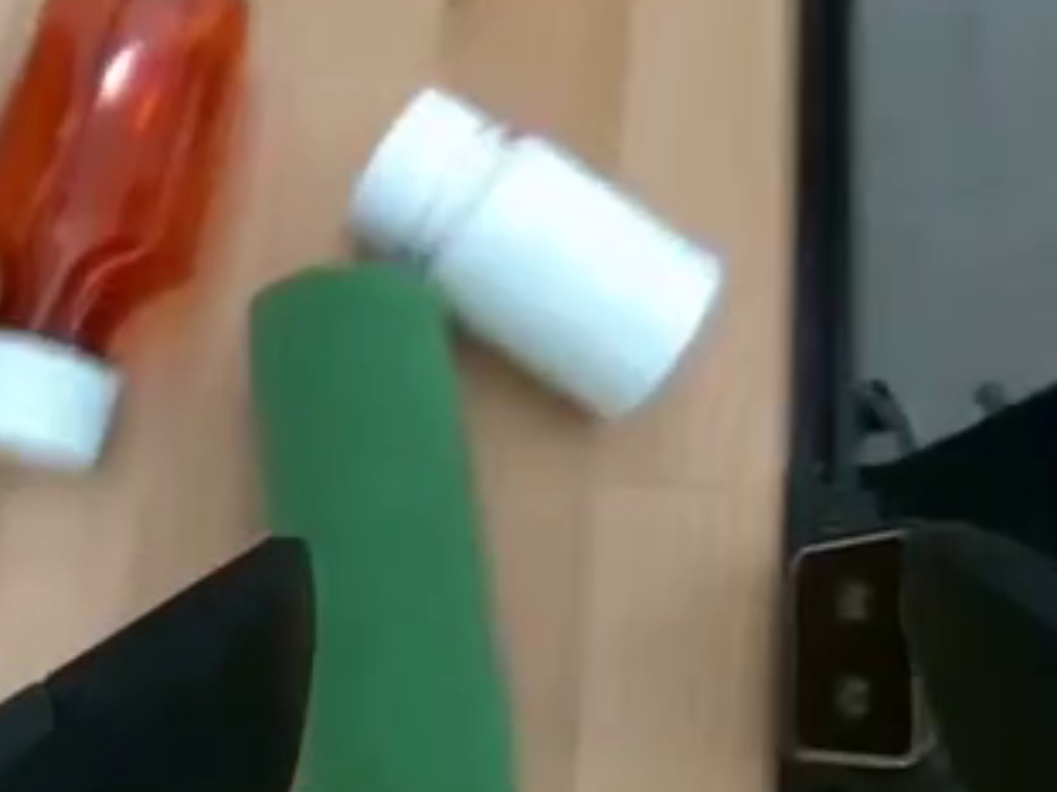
If you guide a person facing the camera toward the red bottle seen at [107, 147] by clock directions, with 12 straight ahead, is it closer to 9 o'clock or 3 o'clock?
3 o'clock
If the camera were centred on the white bottle seen at [569, 277] and should pan to centre the red bottle seen at [107, 147], which pan direction would be an error, left or right?
right
